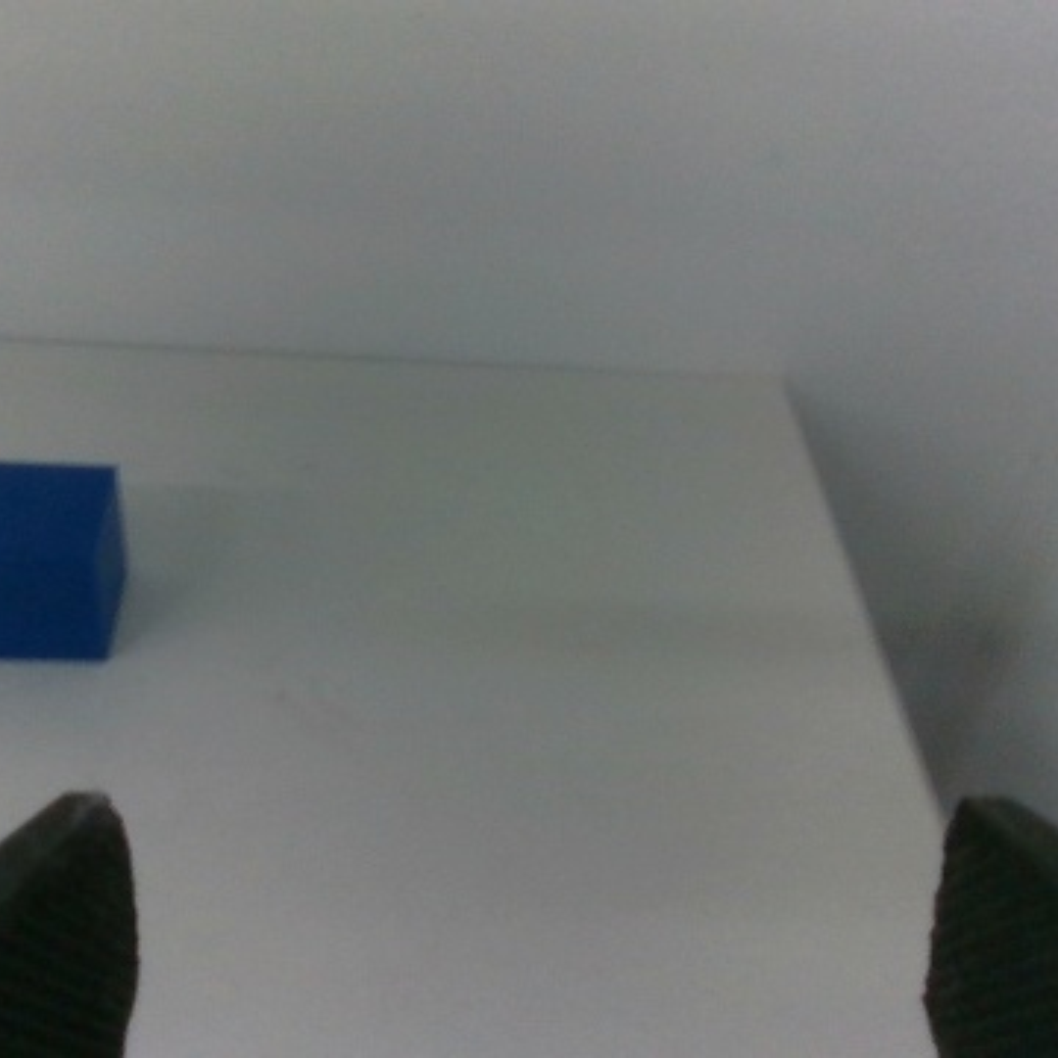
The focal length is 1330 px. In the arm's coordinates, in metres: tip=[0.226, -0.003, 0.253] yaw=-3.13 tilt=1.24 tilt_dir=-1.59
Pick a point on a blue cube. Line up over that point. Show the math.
Blue cube: pixel (33, 559)
Spot straight below the gripper: below the picture
Offset right in the picture ≈ -0.136 m
Offset up in the picture ≈ 0.269 m
Picture right, in the arm's axes = (cos(yaw), sin(yaw)) = (cos(-3.13), sin(-3.13)) = (-1.000, -0.012)
Picture up, in the arm's axes = (-sin(yaw), cos(yaw)) = (0.012, -1.000)
Move = offset right × picture right + offset up × picture up = -0.136 × (-1.000, -0.012) + 0.269 × (0.012, -1.000) = (0.139, -0.267) m
New position = tip + move = (0.226, -0.003) + (0.139, -0.267) = (0.365, -0.270) m
Length of the move = √(0.139² + (-0.267)²) = 0.301 m
Lined up before the move (within 0.02 m)? 0.301 ≥ 0.02, so no
